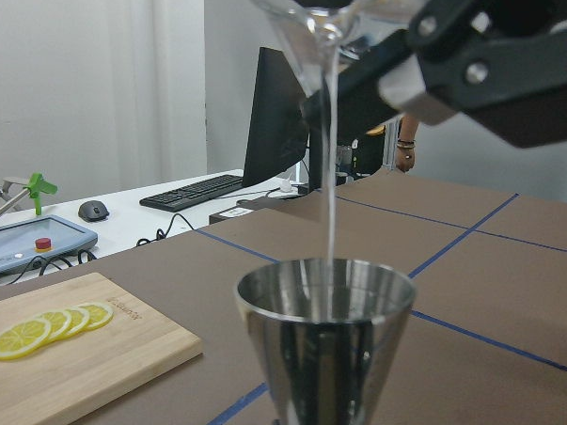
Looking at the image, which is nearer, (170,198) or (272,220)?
(272,220)

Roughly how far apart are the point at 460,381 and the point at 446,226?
1.715 ft

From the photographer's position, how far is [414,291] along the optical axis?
0.160 meters

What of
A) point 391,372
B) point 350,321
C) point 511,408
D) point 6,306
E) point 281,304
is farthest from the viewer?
point 6,306

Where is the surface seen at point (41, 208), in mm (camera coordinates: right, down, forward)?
(-699, -12, 1272)

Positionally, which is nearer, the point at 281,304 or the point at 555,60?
the point at 555,60

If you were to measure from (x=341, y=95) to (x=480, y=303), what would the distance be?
1.864 feet

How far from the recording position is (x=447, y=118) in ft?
0.366

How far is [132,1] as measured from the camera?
2497 millimetres

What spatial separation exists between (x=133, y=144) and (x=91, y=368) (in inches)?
102.03

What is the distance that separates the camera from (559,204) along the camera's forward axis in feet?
3.662

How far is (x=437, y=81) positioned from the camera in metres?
0.098

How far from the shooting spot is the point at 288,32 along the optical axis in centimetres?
11.6

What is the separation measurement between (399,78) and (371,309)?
10.0 centimetres

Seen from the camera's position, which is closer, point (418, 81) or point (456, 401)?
point (418, 81)

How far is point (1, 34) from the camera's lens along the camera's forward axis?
7.132ft

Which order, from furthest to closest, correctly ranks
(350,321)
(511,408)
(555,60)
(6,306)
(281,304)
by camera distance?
(6,306), (511,408), (281,304), (350,321), (555,60)

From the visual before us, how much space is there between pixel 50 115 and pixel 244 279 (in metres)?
2.660

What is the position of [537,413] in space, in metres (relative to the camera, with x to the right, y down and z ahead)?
(0.237, 0.187, 0.404)

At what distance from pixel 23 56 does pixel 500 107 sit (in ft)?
8.888

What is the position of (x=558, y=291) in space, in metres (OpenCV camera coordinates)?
(0.409, 0.117, 0.645)

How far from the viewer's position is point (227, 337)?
509 mm

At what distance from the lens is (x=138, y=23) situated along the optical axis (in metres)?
2.531
